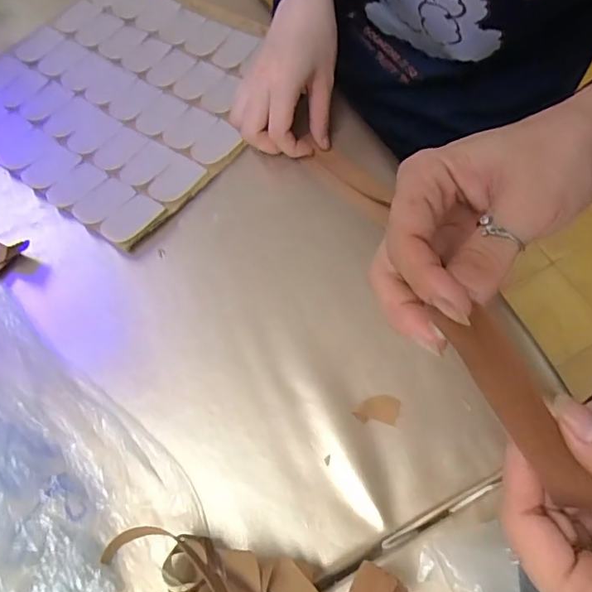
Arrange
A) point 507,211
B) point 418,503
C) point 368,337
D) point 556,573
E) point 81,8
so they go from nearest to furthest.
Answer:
point 556,573 → point 507,211 → point 418,503 → point 368,337 → point 81,8

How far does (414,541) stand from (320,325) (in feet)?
0.509

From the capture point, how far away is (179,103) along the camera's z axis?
488mm

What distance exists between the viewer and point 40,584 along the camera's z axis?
287mm

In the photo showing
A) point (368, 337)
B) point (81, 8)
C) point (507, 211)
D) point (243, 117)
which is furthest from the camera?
point (81, 8)

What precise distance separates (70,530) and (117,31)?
478 millimetres

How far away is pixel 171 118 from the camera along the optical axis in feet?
1.573

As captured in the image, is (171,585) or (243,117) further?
(243,117)

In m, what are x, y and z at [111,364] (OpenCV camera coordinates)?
(-0.134, 0.050, 0.381)

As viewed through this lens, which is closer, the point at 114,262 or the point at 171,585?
the point at 171,585

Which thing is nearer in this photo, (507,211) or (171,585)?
(507,211)

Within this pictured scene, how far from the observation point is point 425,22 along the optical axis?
468 millimetres

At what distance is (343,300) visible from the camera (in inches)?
15.77

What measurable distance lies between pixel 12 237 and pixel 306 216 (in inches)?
9.58

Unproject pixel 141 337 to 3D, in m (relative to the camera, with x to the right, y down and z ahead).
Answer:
(-0.116, 0.031, 0.395)

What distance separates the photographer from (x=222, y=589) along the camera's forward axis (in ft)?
0.892

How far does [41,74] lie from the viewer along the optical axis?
0.511 metres

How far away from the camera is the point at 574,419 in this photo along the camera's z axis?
0.631 ft

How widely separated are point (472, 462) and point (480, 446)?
1.2 centimetres

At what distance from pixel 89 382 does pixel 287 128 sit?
0.252 m

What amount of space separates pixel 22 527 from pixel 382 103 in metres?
0.506

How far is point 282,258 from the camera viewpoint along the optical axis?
42.2cm

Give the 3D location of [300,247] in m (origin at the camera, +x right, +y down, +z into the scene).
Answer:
(0.004, -0.040, 0.425)
